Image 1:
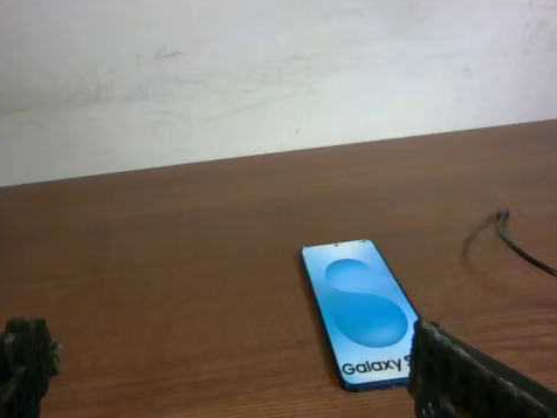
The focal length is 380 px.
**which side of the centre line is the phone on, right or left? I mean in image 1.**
Right

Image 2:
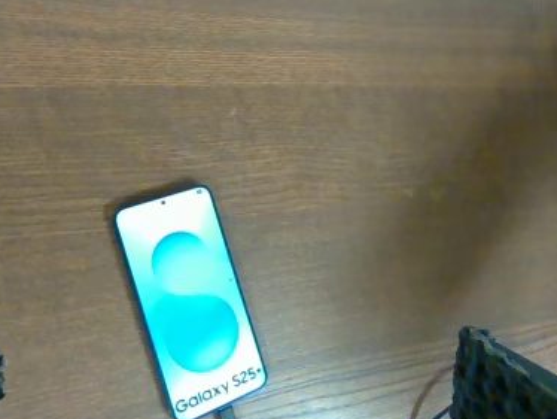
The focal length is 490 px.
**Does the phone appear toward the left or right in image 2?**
Left

